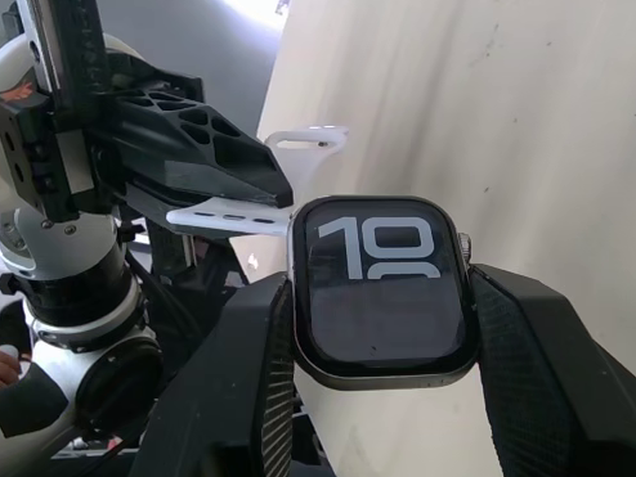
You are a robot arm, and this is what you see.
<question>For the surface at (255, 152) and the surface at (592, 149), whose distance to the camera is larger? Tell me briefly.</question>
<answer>The surface at (592, 149) is farther.</answer>
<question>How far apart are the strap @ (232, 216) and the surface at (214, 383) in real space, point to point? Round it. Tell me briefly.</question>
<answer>Estimated: 0.05 m.</answer>
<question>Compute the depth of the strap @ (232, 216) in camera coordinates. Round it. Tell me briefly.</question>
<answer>Somewhere near 0.11 m.</answer>
